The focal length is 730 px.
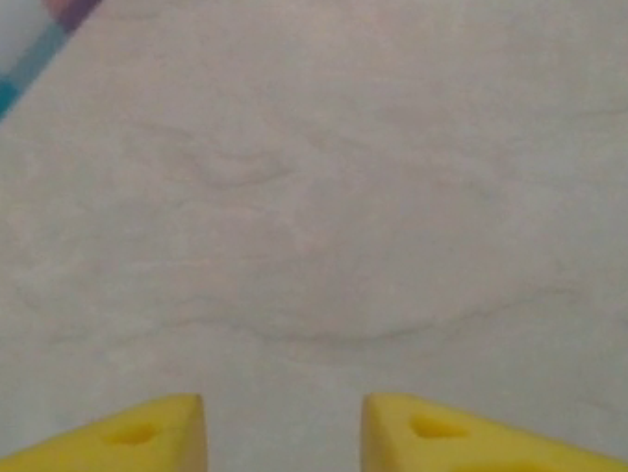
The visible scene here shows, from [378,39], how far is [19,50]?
0.409m

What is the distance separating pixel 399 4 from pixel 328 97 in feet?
0.329

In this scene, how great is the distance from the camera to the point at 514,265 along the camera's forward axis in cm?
41.1

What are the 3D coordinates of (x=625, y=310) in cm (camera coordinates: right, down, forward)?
(15.5, 3.6, 37.8)

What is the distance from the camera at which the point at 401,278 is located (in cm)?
43.0

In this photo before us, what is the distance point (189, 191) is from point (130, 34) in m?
0.227

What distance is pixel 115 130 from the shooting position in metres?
0.593

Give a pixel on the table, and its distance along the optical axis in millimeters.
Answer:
[430, 176], 462 millimeters

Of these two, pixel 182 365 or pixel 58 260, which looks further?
pixel 58 260

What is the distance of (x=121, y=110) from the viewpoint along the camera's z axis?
60.6 cm

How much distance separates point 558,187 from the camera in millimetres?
427

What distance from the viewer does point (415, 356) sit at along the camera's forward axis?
15.81 inches

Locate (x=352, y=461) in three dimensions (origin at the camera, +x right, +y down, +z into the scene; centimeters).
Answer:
(1.9, 11.3, 38.3)

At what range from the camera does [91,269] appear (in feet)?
1.695

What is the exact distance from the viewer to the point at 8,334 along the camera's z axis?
20.08 inches

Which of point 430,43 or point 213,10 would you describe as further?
point 213,10

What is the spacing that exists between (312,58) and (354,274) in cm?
20.0

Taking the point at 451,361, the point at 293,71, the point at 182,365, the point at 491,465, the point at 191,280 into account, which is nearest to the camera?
the point at 491,465
